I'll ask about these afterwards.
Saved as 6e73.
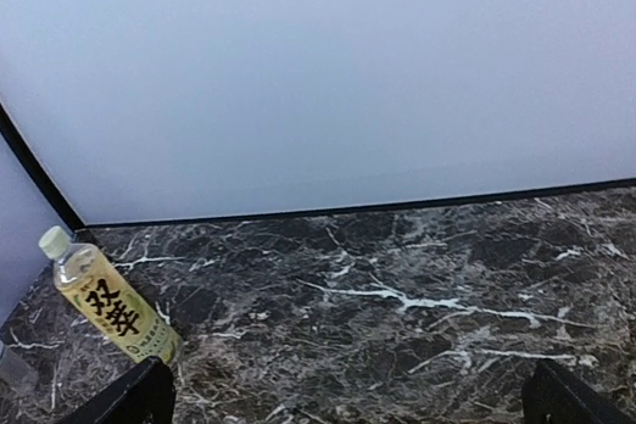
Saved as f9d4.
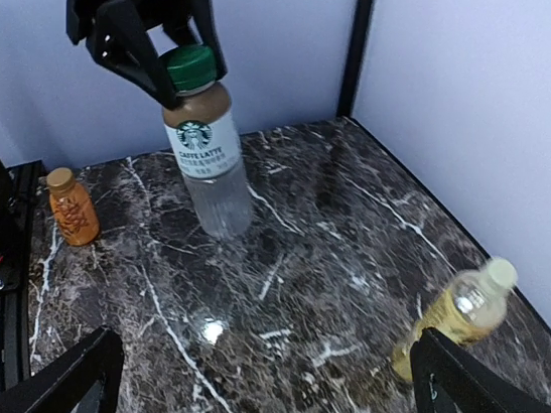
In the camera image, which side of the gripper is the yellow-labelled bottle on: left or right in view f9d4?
right
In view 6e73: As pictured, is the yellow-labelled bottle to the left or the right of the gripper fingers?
left
